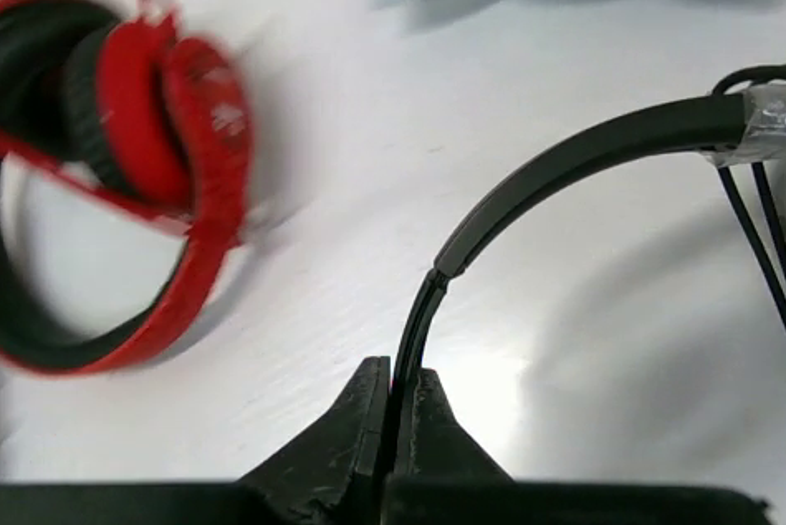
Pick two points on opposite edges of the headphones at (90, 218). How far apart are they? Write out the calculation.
True span ≈ 17.2 cm
Edge pixels: (75, 372), (113, 8)
Apparent span = √((113 - 75)² + (372 - 8)²) = 366 px
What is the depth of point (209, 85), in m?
0.283
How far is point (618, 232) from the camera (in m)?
0.284
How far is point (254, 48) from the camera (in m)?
0.344
